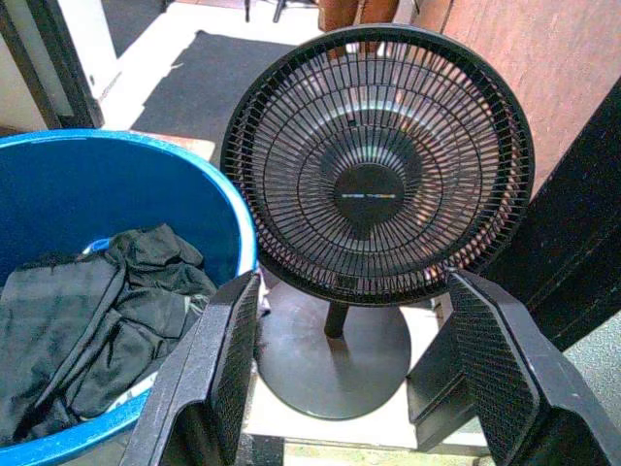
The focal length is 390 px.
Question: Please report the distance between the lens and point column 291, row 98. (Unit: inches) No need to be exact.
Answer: 16 in

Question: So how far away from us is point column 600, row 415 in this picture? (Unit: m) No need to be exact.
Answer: 0.06 m

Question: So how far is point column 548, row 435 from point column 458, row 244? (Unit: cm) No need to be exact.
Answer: 42 cm

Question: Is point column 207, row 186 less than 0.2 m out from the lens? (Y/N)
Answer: N

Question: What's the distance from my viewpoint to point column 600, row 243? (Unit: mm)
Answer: 327 mm

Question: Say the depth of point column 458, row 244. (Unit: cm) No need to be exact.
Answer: 47 cm

